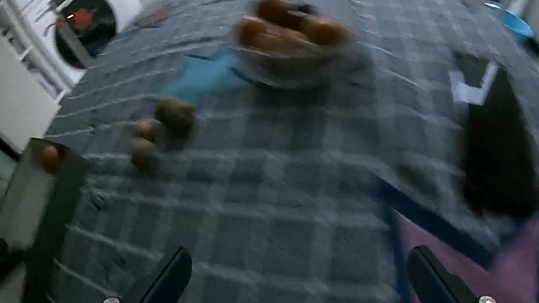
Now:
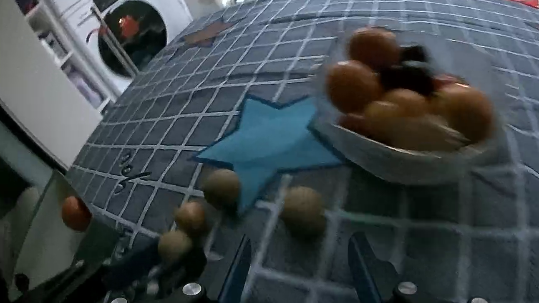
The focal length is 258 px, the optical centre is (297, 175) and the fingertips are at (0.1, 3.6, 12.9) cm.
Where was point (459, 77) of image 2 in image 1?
[331, 17]
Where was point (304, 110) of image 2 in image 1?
[228, 58]
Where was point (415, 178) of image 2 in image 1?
[294, 80]
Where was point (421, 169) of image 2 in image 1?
[296, 73]
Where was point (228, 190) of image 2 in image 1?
[173, 108]
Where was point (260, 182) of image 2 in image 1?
[196, 104]
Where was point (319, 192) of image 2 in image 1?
[236, 103]
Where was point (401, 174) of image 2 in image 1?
[283, 78]
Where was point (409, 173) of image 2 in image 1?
[286, 75]
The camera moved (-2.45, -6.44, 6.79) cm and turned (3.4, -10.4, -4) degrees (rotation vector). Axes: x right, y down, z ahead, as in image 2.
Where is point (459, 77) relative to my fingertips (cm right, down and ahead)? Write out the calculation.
Same point in image 1: (331, 17)
Lens distortion: too large to triangulate
Estimated depth ≈ 13.8 cm
Right of the camera ≈ 10.8 cm
Down from the camera ≈ -6.6 cm
From the fingertips = (right, down, depth) − fingertips = (10.8, -6.6, 13.8) − (0.1, 3.6, 12.9) = (10.7, -10.2, 0.9) cm
If I closed now, would that point be between the fingertips? no
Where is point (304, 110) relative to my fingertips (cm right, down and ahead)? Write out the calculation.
Same point in image 1: (228, 58)
Lens distortion: too large to triangulate
Estimated depth ≈ 20.6 cm
Right of the camera = (x − centre x) × depth ÷ focal length = (304 − 297) × 20.6 ÷ 258 = 0.6 cm
Down from the camera = (y − centre y) × depth ÷ focal length = (110 − 175) × 20.6 ÷ 258 = -5.2 cm
From the fingertips = (right, down, depth) − fingertips = (0.6, -5.2, 20.6) − (0.1, 3.6, 12.9) = (0.5, -8.8, 7.7) cm
If I closed now, would that point be between the fingertips? no
